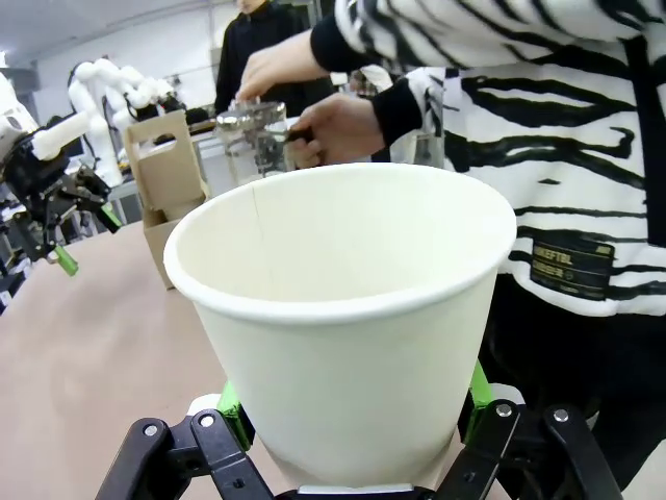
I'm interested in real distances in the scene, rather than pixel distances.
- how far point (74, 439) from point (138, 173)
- Around 358 millimeters.
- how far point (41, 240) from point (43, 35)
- Around 5646 millimeters.
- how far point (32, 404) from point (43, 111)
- Around 6343 millimeters.
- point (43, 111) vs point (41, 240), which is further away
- Point (43, 111).
